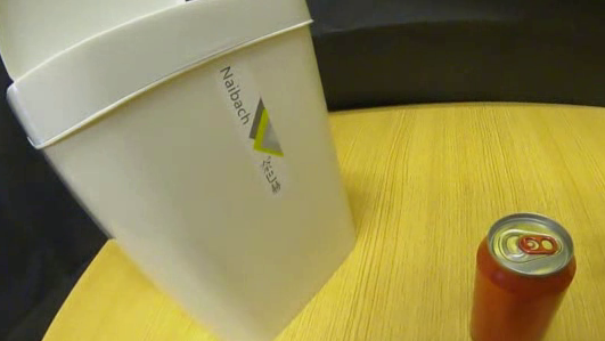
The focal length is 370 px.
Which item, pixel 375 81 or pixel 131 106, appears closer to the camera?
pixel 131 106

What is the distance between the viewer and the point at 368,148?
1.745 ft

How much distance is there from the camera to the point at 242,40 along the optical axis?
8.07 inches

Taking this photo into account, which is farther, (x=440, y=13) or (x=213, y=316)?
(x=440, y=13)

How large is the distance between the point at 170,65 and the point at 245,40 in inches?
1.99

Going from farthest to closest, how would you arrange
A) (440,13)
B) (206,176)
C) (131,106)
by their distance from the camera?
(440,13) → (206,176) → (131,106)

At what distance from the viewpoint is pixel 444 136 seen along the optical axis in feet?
1.677

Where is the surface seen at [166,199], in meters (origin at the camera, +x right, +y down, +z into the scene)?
(-0.078, 0.014, 0.199)

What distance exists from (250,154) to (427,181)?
26.8cm

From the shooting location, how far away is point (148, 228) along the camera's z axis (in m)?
0.199

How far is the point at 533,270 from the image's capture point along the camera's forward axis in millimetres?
157

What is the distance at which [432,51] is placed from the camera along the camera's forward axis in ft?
1.661

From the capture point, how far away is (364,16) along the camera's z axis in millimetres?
495

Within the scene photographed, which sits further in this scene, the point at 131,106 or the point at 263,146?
the point at 263,146

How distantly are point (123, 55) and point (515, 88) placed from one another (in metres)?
0.563

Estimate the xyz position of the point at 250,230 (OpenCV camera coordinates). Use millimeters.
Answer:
(-37, 46, 249)

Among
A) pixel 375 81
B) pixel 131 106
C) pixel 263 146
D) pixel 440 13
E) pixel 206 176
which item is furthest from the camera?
pixel 375 81

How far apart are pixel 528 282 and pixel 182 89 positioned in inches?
8.69

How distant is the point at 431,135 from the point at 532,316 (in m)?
0.394

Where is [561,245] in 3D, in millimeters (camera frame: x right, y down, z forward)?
(144, 42, 163)

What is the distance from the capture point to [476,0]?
429 millimetres

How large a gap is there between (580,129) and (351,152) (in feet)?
1.209

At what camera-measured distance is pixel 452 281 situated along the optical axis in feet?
0.940
